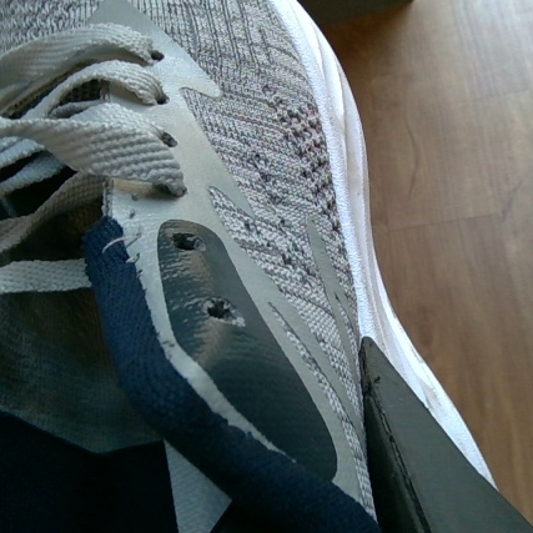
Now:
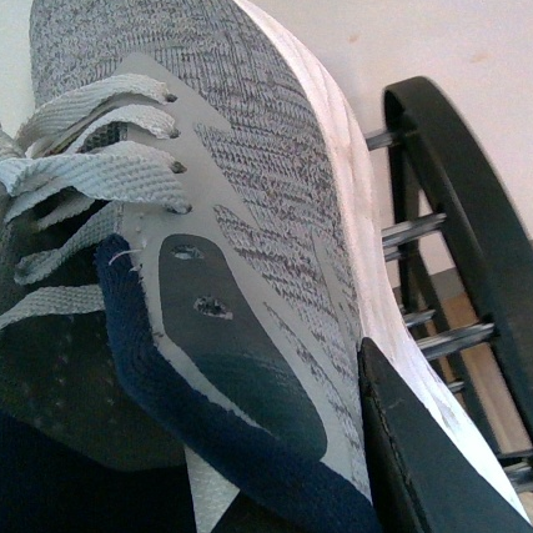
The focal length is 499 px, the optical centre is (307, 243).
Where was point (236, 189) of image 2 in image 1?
moved
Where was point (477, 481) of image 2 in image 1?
on the gripper
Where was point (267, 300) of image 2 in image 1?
moved
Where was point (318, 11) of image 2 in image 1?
out of view
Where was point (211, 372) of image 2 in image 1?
on the gripper
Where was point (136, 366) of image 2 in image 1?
on the gripper
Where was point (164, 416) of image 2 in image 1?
on the gripper
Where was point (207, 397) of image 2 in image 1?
on the gripper
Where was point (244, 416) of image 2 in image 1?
on the gripper
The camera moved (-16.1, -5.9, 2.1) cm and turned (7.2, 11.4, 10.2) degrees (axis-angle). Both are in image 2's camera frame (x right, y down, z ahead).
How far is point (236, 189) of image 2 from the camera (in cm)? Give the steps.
In image 1: it moved, so can't triangulate
Depth ≈ 8.8 cm
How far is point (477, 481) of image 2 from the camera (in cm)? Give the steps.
In image 1: it moves with the camera, so can't triangulate
Depth ≈ 6.3 cm
